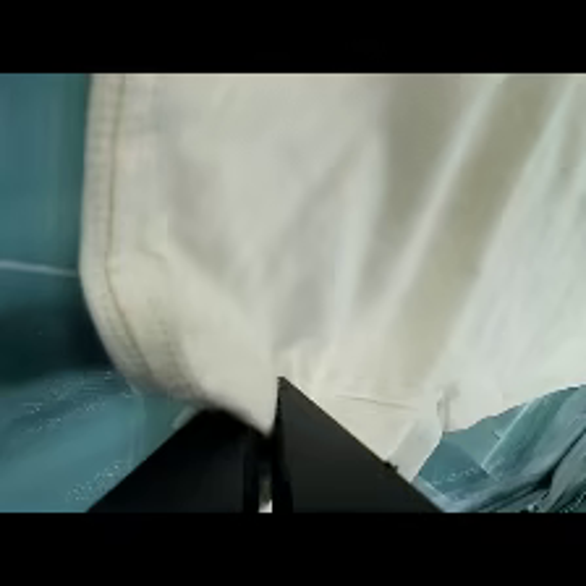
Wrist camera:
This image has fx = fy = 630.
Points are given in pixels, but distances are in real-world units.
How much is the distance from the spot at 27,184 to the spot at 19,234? It's about 1.0 cm.
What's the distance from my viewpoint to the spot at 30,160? Looks like 10.9 cm.
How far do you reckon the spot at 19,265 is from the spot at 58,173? Somewhere around 2.0 cm.
